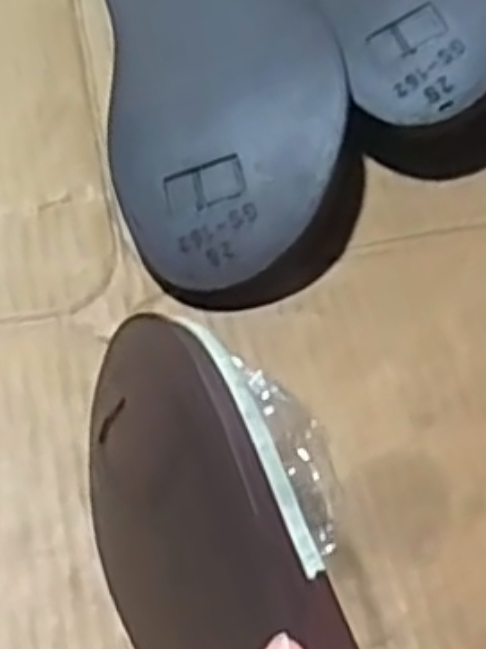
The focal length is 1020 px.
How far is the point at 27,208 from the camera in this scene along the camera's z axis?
1.185ft

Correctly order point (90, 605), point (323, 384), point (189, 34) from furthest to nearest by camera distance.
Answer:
point (189, 34) → point (323, 384) → point (90, 605)

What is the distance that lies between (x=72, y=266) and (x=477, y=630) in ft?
0.572

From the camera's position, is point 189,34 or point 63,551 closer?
point 63,551

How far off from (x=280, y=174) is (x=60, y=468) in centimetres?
11.8

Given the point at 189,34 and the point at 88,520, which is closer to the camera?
the point at 88,520

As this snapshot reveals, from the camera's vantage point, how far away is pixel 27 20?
0.411 meters

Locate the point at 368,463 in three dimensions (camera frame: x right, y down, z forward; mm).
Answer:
(39, 43, 320)

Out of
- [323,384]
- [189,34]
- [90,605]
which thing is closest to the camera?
[90,605]

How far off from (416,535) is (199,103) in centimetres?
16.1

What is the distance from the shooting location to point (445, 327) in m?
0.345

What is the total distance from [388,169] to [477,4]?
0.218ft

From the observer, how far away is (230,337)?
338mm

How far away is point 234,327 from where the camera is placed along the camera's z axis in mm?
340

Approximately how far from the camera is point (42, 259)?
0.352m

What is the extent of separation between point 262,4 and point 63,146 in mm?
91

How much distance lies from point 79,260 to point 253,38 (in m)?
0.101

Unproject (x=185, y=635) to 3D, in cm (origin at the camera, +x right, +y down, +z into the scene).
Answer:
(-1.5, 8.3, 27.7)

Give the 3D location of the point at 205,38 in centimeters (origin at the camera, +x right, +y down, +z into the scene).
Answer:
(-1.4, -10.4, 36.3)

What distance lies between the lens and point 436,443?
325 mm

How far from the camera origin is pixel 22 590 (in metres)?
0.296

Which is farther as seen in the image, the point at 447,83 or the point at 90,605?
the point at 447,83

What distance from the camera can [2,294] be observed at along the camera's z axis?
34.4cm
